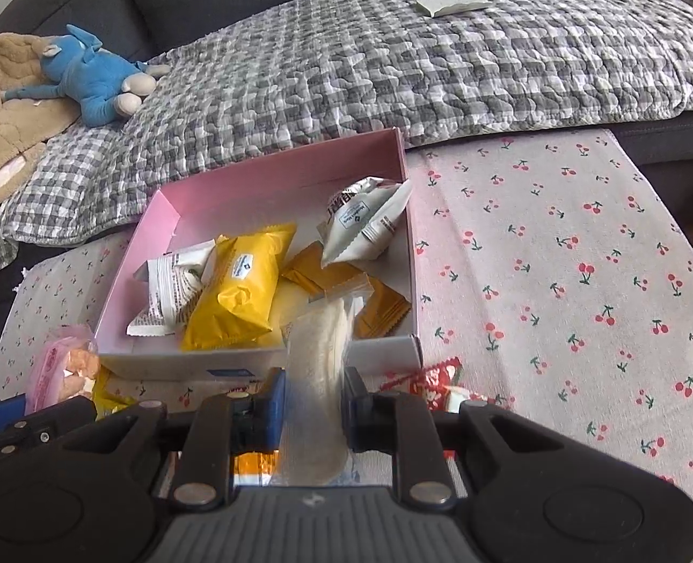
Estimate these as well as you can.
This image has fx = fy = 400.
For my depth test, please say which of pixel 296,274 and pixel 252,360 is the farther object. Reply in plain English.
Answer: Pixel 296,274 is farther.
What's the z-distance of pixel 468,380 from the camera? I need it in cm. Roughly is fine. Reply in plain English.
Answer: About 23 centimetres from the camera.
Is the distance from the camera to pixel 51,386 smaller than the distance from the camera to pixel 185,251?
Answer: yes
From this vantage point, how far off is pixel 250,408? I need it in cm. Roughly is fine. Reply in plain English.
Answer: Around 10 centimetres.
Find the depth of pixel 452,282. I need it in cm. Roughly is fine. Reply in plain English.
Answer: 27 centimetres, roughly.
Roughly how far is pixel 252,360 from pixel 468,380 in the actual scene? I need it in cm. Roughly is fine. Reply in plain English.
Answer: Best guess: 13 centimetres.
